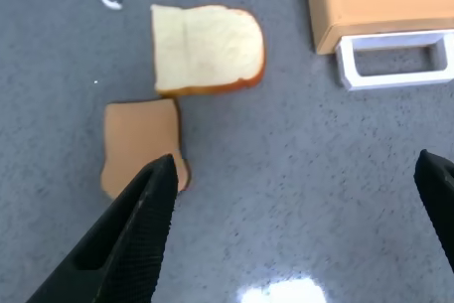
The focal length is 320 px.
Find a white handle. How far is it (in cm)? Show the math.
Location: (439, 39)
Edges: (397, 33), (400, 86)
Size in pixels = √((400 − 397)² + (86 − 33)²) = 53 px
Actual size ≈ 6.2 cm
Distance = focal length × actual size / size in pixels = 320 × 6.2 / 53 = 37.4 cm
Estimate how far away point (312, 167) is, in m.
0.404
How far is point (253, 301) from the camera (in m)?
0.383
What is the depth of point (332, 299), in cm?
39.3
